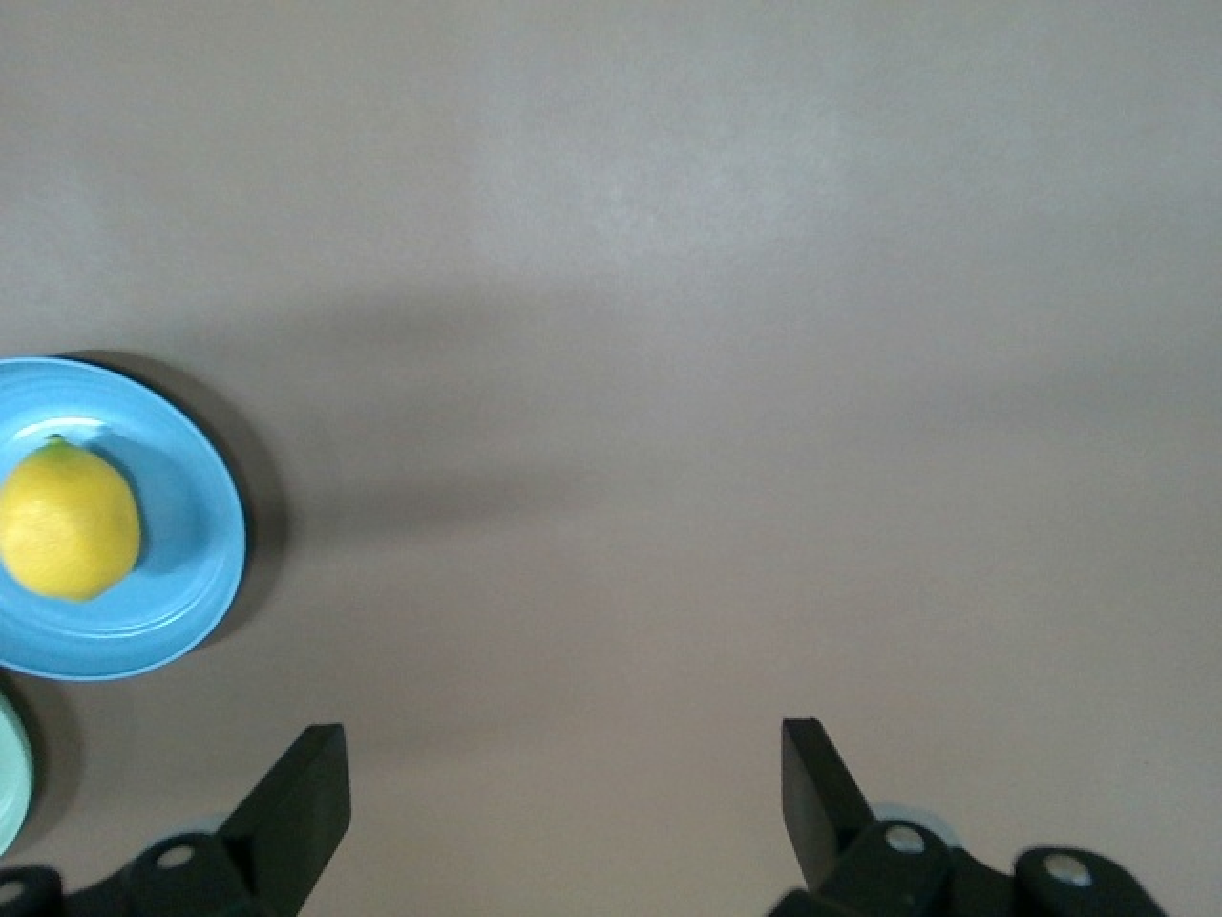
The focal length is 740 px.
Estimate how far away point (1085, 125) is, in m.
0.438
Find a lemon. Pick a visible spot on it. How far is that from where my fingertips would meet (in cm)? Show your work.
Where the fingertips would meet: at (566, 730), depth: about 16.4 cm
Lemon: at (71, 522), depth: about 38.7 cm
Ahead = object depth - fingertip depth = 38.7 - 16.4 = 22.3 cm
Right of the fingertips: about -27.6 cm
Down from the fingertips: about -2.8 cm
Straight-line distance = sqrt(ahead^2 + right^2 + down^2) = sqrt(22.3^2 + (-27.6)^2 + (-2.8)^2) = 35.6 cm
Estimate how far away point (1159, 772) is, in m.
0.580
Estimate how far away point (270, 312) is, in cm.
42.6
